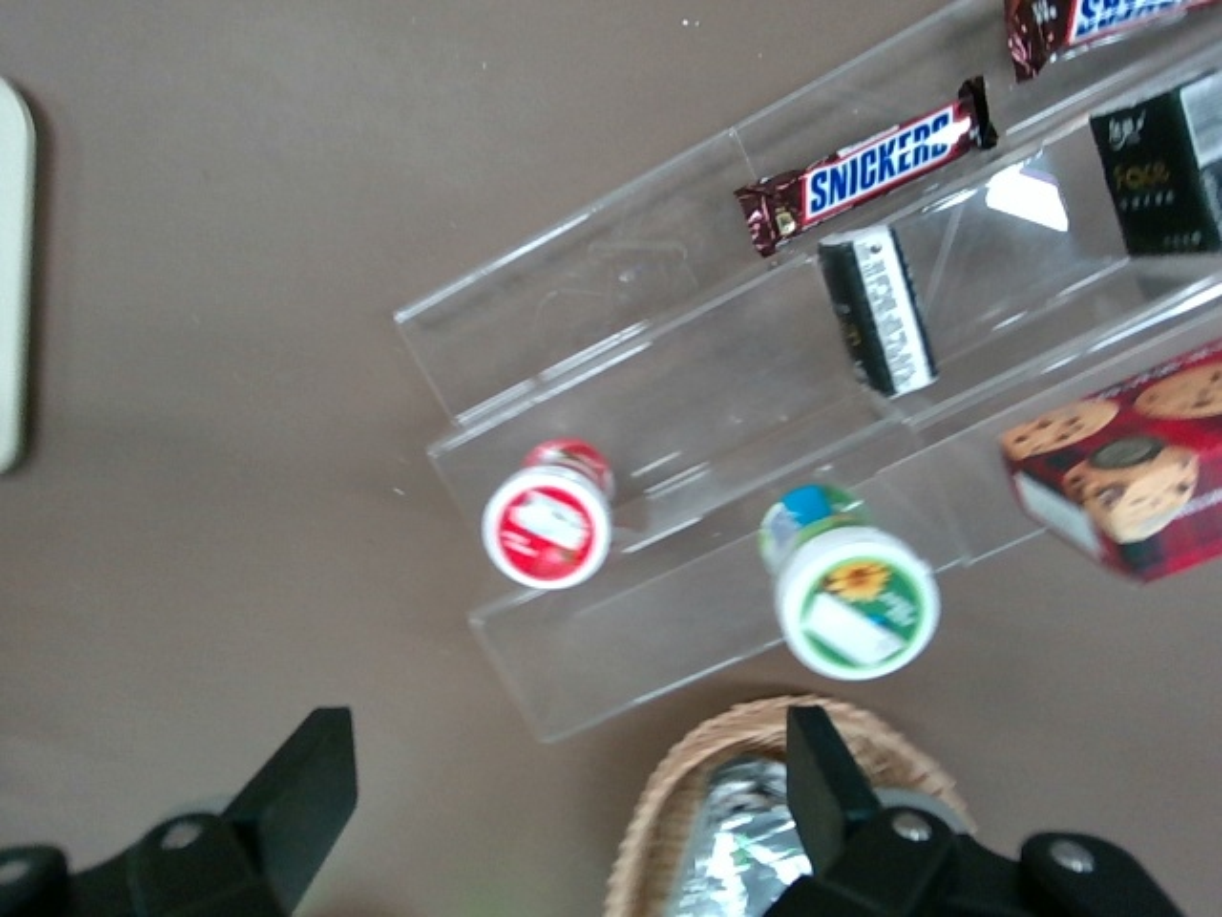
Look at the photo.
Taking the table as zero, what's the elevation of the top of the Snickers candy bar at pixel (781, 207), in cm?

5.0

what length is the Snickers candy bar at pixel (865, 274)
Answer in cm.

7.5

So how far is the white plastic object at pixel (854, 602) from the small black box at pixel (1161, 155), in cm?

24.2

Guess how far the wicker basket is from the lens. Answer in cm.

50.5

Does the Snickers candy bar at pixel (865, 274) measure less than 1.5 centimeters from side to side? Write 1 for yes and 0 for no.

0

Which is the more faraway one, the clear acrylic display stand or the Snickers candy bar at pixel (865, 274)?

clear acrylic display stand

